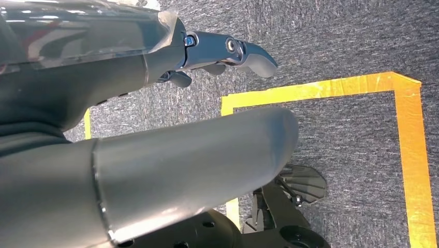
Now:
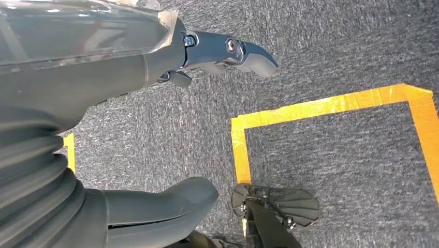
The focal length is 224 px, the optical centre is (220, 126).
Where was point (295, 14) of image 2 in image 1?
out of view
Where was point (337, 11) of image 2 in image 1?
out of view
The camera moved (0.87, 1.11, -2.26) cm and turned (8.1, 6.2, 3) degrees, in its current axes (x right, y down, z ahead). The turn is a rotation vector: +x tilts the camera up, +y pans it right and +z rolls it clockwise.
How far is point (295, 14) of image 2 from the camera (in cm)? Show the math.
Same point in image 1: out of view, so can't triangulate
Depth ≈ 57.5 cm
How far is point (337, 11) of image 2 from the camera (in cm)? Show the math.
Same point in image 1: out of view, so can't triangulate
Depth ≈ 54.1 cm
